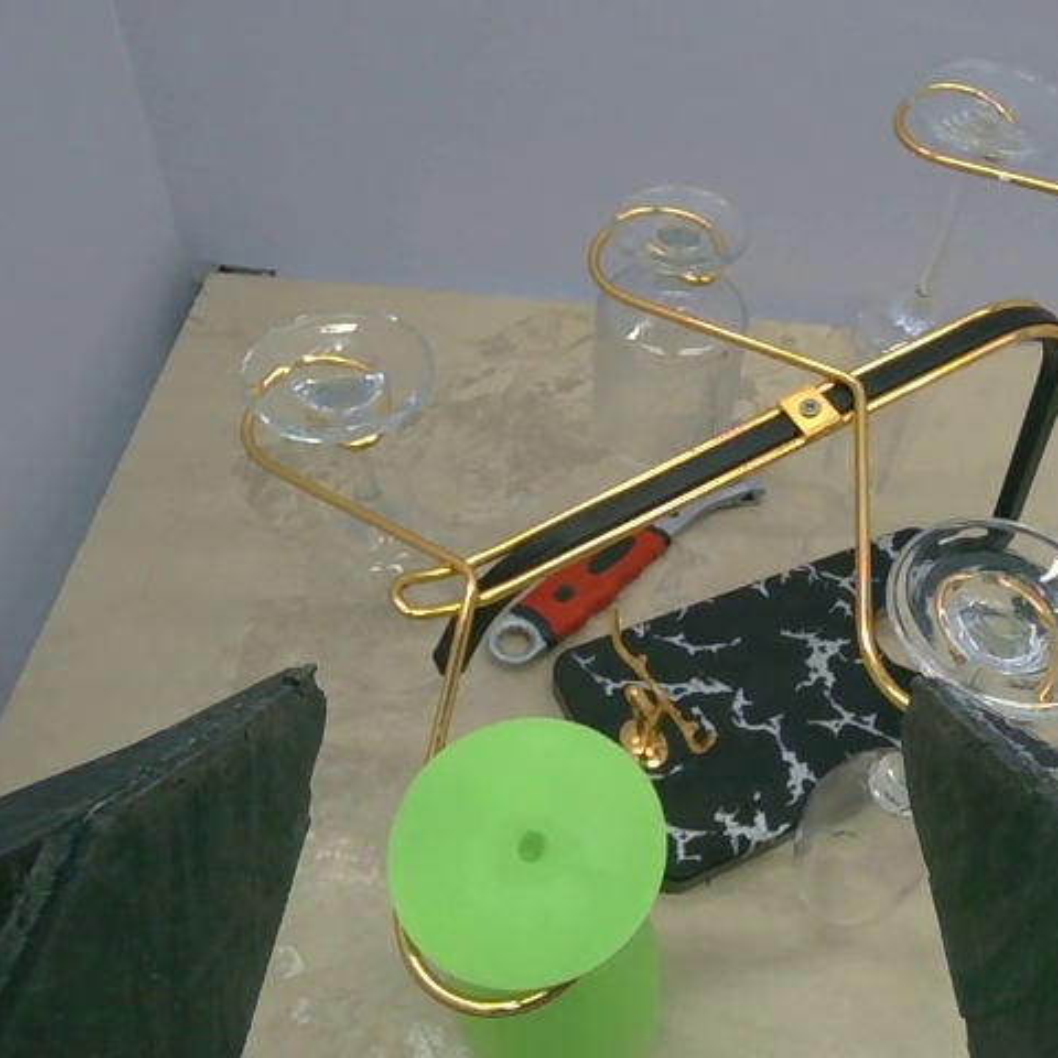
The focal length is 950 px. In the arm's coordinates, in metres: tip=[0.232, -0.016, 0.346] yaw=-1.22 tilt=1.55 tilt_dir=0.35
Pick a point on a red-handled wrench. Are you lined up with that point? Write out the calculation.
Red-handled wrench: pixel (576, 594)
Where the gripper would land if lowered vertically: (575, 943)
Error right in the picture ≈ -0.005 m
Error up in the picture ≈ 0.253 m
Picture right, in the arm's axes = (cos(yaw), sin(yaw)) = (cos(-1.22), sin(-1.22)) = (0.344, -0.939)
Picture up, in the arm's axes = (-sin(yaw), cos(yaw)) = (0.939, 0.344)
Move = error right · picture right + error up · picture up = -0.005 · (0.344, -0.939) + 0.253 · (0.939, 0.344) = (0.236, 0.092) m
Target = tip + move = (0.232, -0.016) + (0.236, 0.092) = (0.468, 0.076) m
Length of the move = √(0.236² + 0.092²) = 0.253 m
Lined up (within 0.02 m)? 0.253 ≥ 0.02, so no
